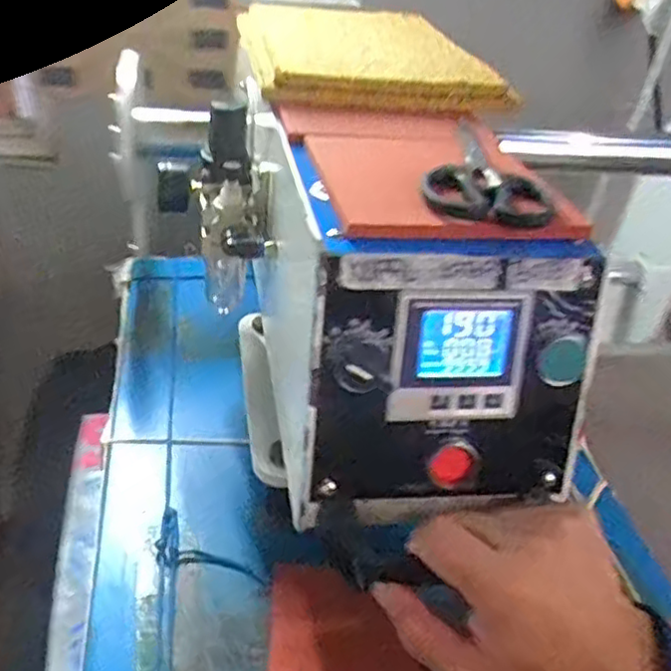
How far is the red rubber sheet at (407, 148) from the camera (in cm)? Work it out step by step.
Edges: (278, 106), (590, 235)
Physical span ≈ 20.9 cm
Apparent span = √((590 - 278)² + (235 - 106)²) = 338 px
Focal length ≈ 670 px
Depth = focal length × physical span / apparent span = 670 × 20.9 / 338 = 41.4 cm
